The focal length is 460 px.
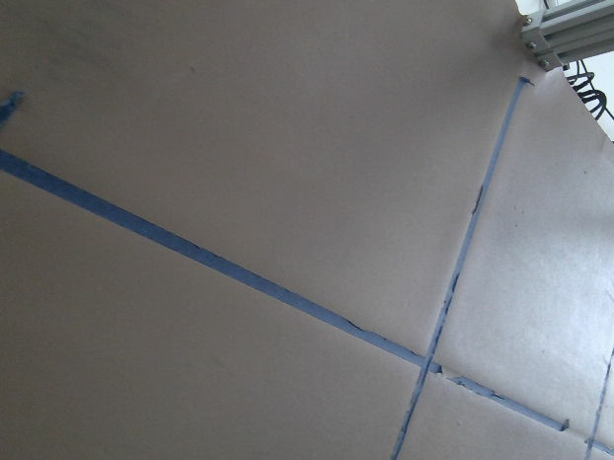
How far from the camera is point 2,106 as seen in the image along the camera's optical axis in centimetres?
25.0

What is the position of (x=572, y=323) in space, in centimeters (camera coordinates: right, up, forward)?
(35.8, -12.6, 61.8)

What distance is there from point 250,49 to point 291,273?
17.0 centimetres

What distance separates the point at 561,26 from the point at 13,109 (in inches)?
19.89

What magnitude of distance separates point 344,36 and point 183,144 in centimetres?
17.1

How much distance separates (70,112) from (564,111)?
0.572 metres

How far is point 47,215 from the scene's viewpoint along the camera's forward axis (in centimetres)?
26.3

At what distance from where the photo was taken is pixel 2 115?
250 mm

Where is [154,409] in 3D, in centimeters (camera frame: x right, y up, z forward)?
(-10.0, -11.8, 30.1)

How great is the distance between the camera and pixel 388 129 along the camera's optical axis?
1.358 ft

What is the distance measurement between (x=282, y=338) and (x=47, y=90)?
0.750 feet

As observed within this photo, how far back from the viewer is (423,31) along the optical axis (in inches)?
17.16

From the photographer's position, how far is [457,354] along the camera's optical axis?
479 millimetres

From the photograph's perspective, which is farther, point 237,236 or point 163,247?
point 237,236

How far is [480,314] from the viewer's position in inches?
19.67

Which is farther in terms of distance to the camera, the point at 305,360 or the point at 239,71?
the point at 305,360

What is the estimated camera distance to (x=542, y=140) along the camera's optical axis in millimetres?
559

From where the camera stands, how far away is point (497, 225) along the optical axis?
0.512 m

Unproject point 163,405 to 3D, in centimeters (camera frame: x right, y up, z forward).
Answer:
(-9.5, -11.6, 30.4)

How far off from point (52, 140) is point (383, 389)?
1.087ft

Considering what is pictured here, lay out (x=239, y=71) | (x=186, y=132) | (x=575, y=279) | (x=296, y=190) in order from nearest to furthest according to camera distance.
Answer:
(x=186, y=132) < (x=239, y=71) < (x=296, y=190) < (x=575, y=279)

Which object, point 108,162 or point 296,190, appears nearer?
point 108,162

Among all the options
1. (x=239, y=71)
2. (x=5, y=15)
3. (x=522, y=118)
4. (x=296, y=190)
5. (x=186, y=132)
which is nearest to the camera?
(x=5, y=15)
